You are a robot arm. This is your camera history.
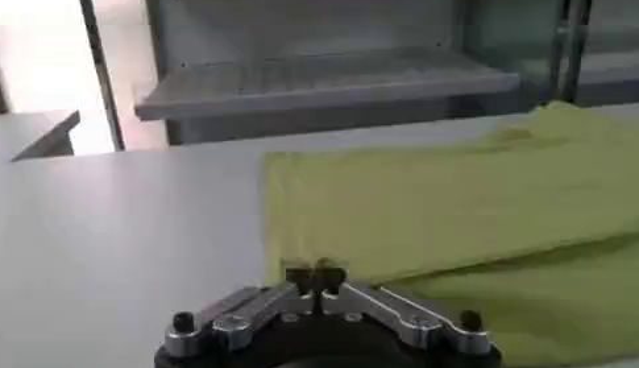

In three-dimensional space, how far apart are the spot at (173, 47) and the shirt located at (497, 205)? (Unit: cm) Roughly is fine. 114cm
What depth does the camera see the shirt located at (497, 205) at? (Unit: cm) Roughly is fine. 37cm
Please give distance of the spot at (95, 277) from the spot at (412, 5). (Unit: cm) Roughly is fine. 124cm
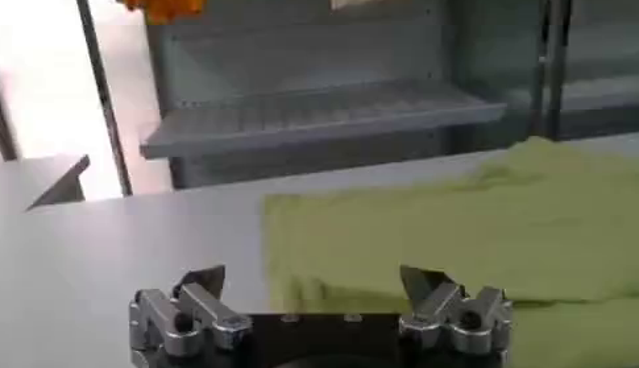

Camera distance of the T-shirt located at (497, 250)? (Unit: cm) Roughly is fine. 40cm
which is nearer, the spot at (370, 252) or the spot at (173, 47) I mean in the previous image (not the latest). the spot at (370, 252)
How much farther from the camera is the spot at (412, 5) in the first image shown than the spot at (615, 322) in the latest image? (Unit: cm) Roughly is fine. 99cm
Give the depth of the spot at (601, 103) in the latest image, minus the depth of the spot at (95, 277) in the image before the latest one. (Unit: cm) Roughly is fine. 81cm
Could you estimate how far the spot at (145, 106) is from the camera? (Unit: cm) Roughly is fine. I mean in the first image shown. 96cm
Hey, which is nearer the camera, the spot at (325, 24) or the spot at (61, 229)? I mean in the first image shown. the spot at (61, 229)
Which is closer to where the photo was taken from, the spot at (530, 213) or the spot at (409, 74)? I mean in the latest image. the spot at (530, 213)
